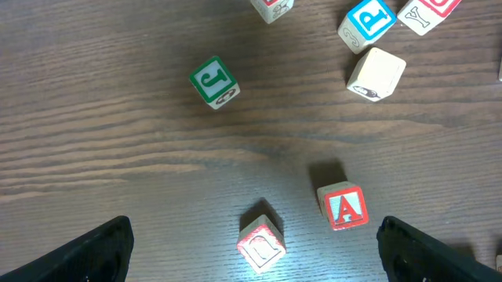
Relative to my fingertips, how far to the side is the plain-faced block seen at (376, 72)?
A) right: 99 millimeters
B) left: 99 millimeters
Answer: A
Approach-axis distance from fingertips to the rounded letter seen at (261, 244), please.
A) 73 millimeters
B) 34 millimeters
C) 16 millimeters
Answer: A
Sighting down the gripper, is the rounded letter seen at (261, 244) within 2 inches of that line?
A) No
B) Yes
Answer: A
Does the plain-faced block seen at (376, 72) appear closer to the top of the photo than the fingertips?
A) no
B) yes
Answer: B
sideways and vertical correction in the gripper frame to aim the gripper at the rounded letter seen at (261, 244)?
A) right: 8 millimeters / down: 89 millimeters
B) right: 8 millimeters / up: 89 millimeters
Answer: A
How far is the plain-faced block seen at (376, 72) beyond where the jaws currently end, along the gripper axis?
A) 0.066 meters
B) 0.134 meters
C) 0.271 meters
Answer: B
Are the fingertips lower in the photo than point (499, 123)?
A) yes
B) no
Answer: A
